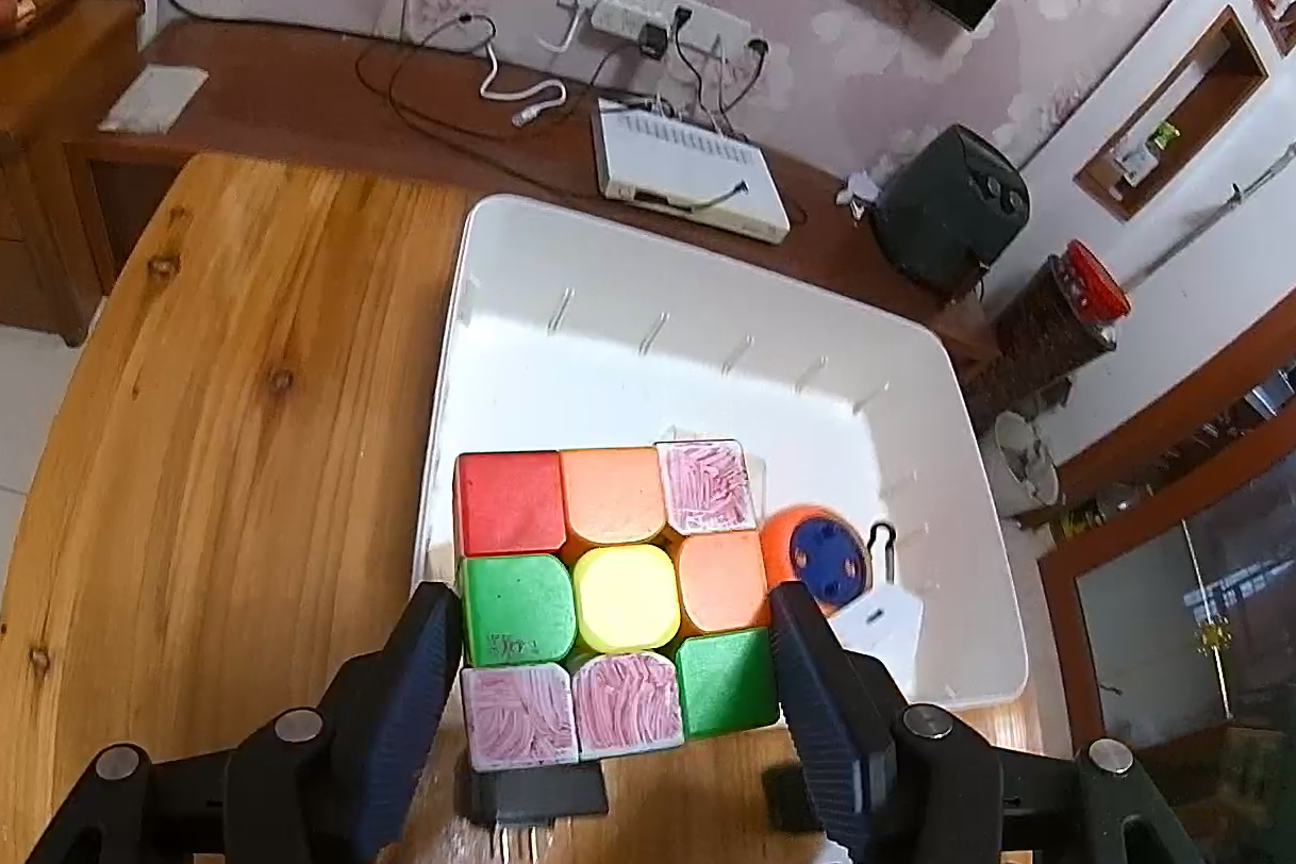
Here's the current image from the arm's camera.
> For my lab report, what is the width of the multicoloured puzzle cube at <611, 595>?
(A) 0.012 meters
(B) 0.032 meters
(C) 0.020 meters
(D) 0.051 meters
D
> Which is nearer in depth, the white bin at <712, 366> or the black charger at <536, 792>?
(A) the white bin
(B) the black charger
B
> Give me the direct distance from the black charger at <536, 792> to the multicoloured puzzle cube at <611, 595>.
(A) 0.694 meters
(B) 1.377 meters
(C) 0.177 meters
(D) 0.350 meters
C
